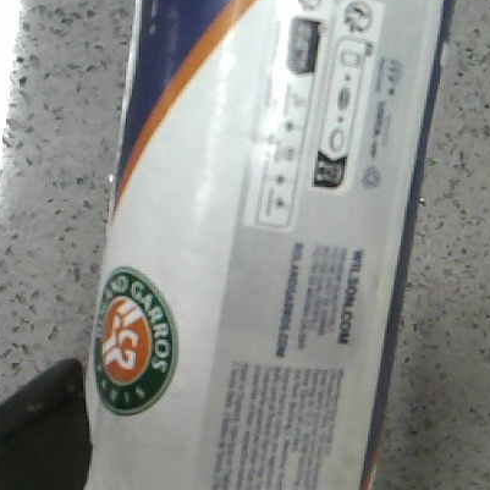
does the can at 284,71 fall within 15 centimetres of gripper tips Yes
